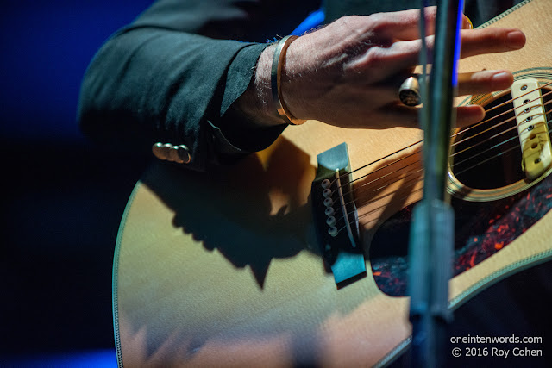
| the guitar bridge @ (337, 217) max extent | 5.8 inches |
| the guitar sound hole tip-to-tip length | 4.0 inches |
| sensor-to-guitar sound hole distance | 25.9 inches |
